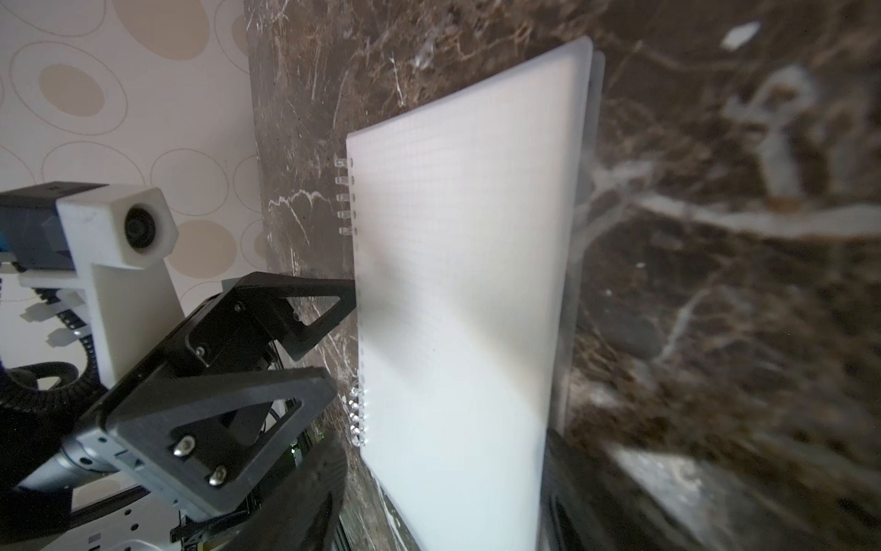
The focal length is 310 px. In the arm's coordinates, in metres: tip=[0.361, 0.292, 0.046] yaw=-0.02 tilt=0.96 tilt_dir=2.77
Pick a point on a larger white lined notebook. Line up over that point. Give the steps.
Larger white lined notebook: at (463, 173)
Spot straight below the gripper: (509, 412)
Gap right in the picture ≈ -0.024 m
Gap up in the picture ≈ 0.081 m
Picture right, in the arm's axes = (cos(yaw), sin(yaw)) = (cos(-0.02), sin(-0.02)) = (1.000, -0.020)
Picture up, in the arm's axes = (-sin(yaw), cos(yaw)) = (0.020, 1.000)
Move = gap right × picture right + gap up × picture up = -0.024 × (1.000, -0.020) + 0.081 × (0.020, 1.000) = (-0.022, 0.081) m
New position = tip + move = (0.361, 0.292) + (-0.022, 0.081) = (0.339, 0.373) m
Distance to move = √((-0.022)² + 0.081²) = 0.084 m
Lined up before moving (within 0.02 m)? 0.084 ≥ 0.02, so no
